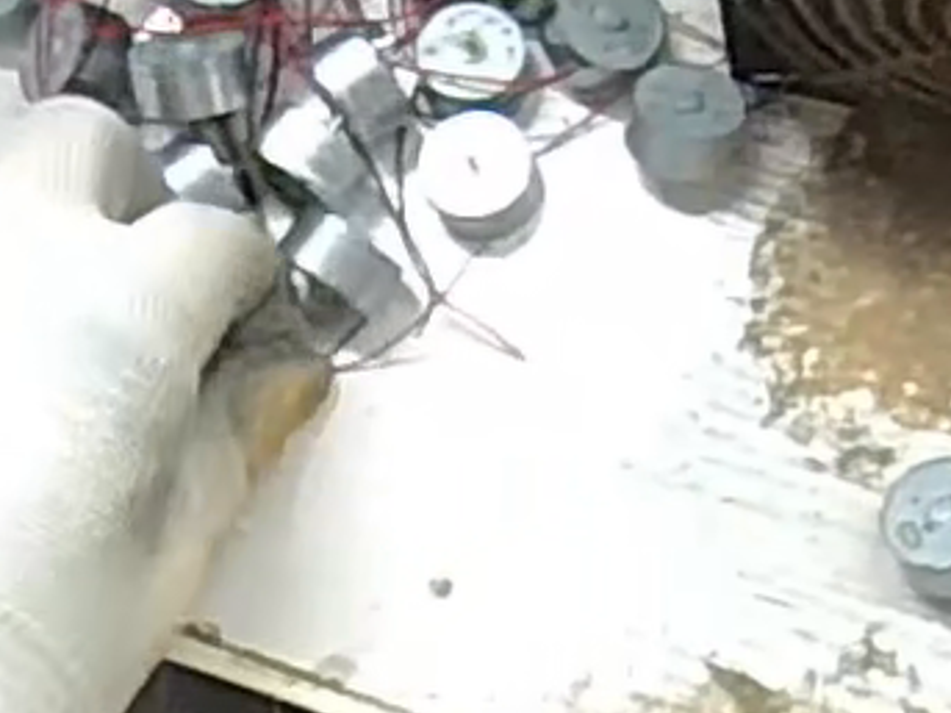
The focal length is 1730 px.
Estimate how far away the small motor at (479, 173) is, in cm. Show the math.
Edge pixels: (480, 109), (480, 253)
Real size ≈ 3.0 cm
Apparent size = 253 - 109 = 144 px
Depth = focal length × real size / apparent size = 1730 × 3.0 / 144 = 36.0 cm
